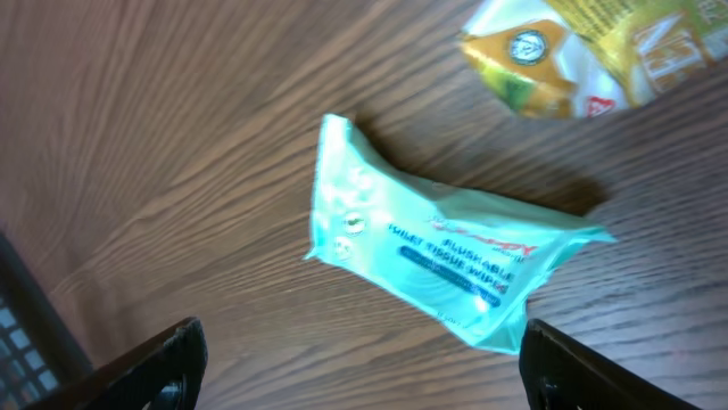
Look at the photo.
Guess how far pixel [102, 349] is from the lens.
Pixel [102, 349] sits about 530 mm away.
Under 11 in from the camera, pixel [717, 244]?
Yes.
